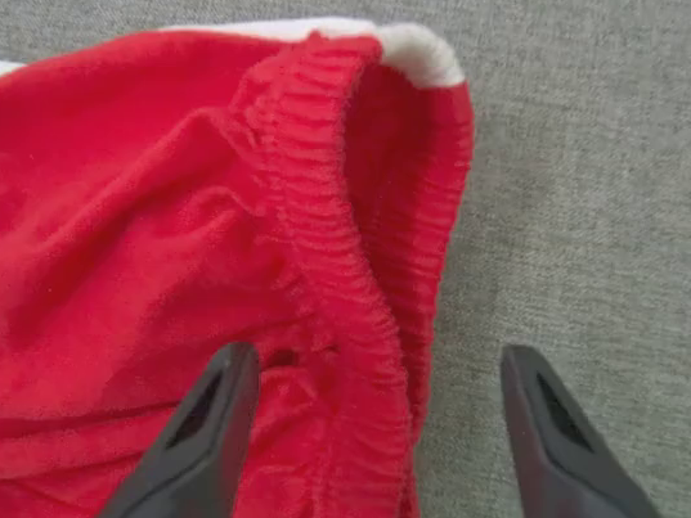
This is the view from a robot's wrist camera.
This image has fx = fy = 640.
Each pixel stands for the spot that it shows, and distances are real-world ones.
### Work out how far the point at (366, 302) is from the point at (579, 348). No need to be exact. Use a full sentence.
The 3D distance between the point at (366, 302) and the point at (579, 348) comes to 2 inches.

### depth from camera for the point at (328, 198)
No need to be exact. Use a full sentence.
The depth of the point at (328, 198) is 4 inches.

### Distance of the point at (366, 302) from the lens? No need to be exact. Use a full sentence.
The point at (366, 302) is at a depth of 4 inches.

